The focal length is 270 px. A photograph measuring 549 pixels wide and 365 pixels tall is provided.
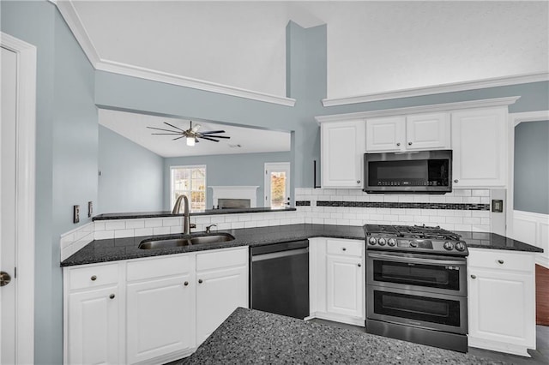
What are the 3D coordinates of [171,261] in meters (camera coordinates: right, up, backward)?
(-0.78, -0.60, -2.01)

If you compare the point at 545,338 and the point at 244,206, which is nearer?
the point at 545,338

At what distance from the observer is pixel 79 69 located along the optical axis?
1957mm

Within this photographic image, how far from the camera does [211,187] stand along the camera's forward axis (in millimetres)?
8414

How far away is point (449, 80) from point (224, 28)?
10.8 feet

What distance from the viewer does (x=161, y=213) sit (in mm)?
2602

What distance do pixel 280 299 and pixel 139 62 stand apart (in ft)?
11.9

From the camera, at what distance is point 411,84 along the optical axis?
4141 millimetres

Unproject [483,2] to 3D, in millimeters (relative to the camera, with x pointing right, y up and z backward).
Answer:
(2135, 1837, -2715)

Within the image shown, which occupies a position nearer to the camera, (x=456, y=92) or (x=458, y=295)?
(x=458, y=295)

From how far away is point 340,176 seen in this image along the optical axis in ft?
9.89

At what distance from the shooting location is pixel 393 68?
384cm

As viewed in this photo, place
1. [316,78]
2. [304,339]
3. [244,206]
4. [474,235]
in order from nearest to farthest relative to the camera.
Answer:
[304,339] → [474,235] → [316,78] → [244,206]

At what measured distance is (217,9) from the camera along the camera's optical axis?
2941 millimetres

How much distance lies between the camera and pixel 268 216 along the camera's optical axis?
317 cm

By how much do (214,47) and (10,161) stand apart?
9.08 ft

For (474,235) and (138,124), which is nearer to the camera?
(474,235)

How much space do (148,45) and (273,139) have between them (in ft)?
12.2

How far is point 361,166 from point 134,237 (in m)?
2.39

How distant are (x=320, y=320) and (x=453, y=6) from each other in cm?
357

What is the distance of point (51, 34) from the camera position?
5.09 feet

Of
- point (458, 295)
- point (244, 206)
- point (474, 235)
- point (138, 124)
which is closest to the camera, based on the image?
point (458, 295)

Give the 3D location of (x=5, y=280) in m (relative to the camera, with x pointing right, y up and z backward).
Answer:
(-1.44, -0.52, -1.42)
